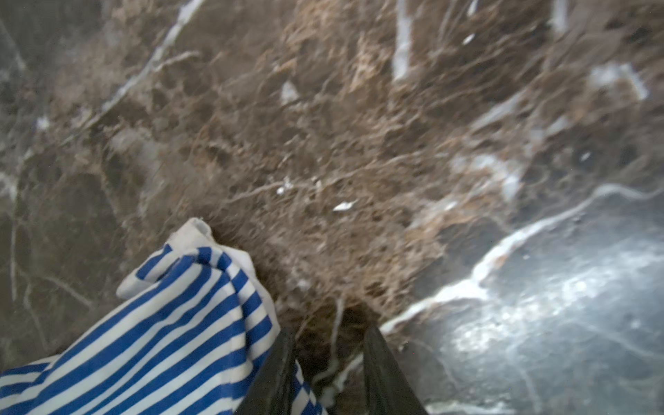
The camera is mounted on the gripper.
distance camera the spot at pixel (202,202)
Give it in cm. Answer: 10.8 cm or so.
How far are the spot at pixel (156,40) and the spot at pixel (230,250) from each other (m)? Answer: Approximately 0.098 m.
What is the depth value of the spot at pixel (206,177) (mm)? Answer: Roughly 107 mm.
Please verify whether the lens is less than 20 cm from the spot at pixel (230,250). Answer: Yep
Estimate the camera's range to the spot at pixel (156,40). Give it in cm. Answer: Its depth is about 10.8 cm.
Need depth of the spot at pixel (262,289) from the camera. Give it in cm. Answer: I'd say 9.9 cm.
